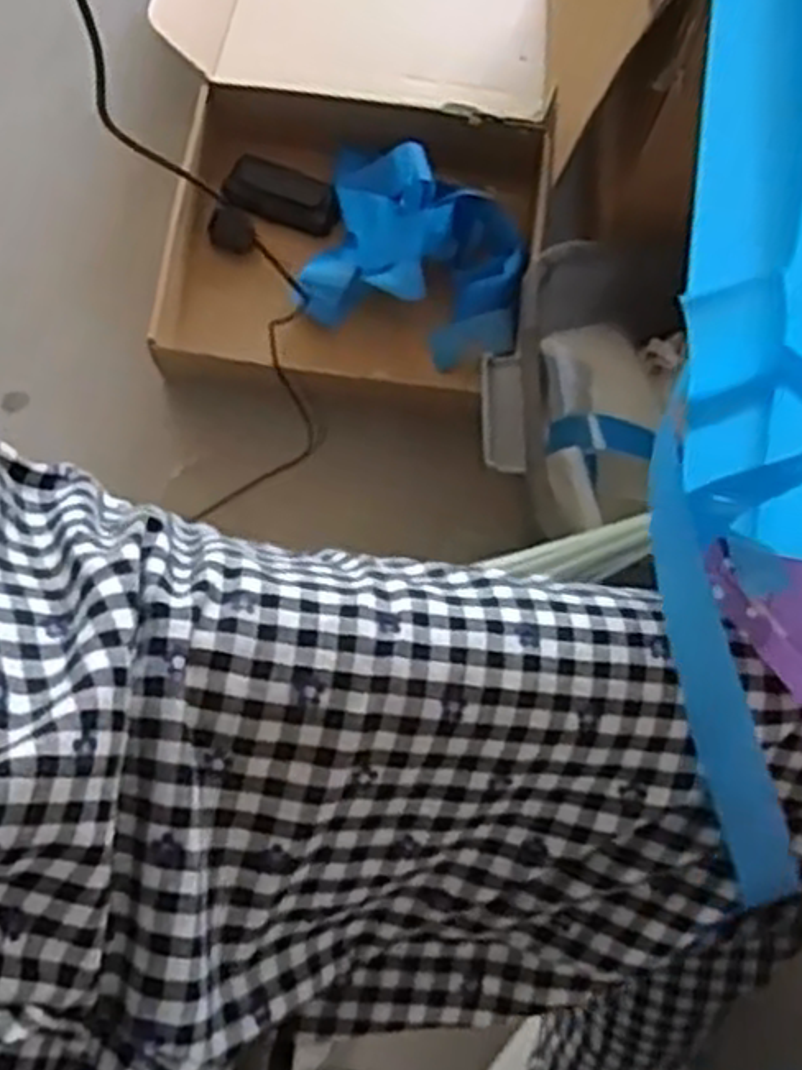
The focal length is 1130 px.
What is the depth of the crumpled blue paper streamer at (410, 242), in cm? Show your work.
Opposite edges: (301, 268), (510, 347)
Actual size: about 19.9 cm
Size in pixels = sqrt((510 - 301)^2 + (347 - 268)^2) = 223 px
Depth = focal length * actual size / size in pixels = 1130 * 19.9 / 223 = 100.8 cm
